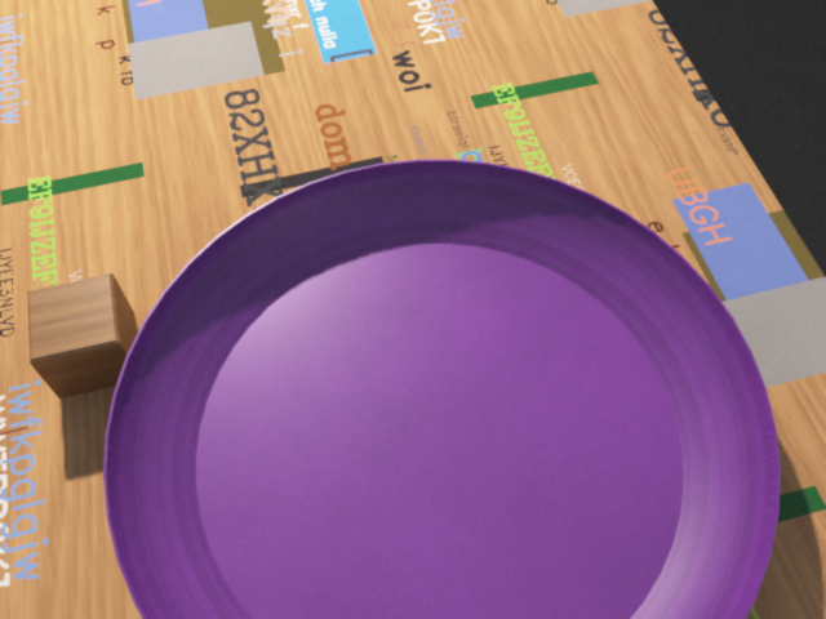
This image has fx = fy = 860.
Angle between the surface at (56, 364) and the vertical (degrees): 1°
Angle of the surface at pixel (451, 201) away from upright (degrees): 48°
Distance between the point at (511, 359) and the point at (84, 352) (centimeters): 17.6 cm
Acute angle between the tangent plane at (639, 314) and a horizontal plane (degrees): 36°
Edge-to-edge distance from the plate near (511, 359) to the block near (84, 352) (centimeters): 0.4 cm
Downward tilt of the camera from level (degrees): 59°
